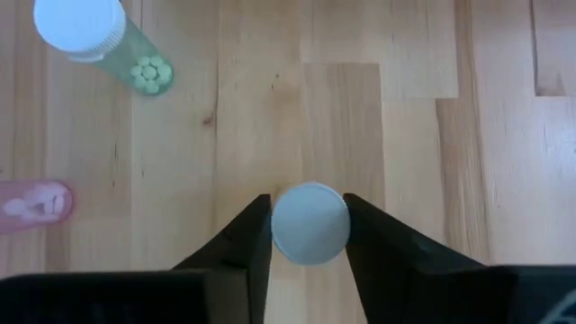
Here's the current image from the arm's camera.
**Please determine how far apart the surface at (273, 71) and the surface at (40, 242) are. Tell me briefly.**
Measured point to point, the surface at (273, 71) and the surface at (40, 242) are 150 mm apart.

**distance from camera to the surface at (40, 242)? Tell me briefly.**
Looking through the camera, the surface at (40, 242) is about 150 mm away.

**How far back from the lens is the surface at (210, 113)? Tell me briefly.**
The camera sees the surface at (210, 113) at a depth of 155 mm.

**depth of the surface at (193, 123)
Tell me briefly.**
The estimated depth of the surface at (193, 123) from the camera is 155 mm.

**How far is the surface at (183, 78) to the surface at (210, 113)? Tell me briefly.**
The surface at (183, 78) and the surface at (210, 113) are 24 mm apart.

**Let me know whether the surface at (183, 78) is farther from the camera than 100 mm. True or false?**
True

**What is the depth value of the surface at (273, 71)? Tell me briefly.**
The z-distance from the camera to the surface at (273, 71) is 158 mm.

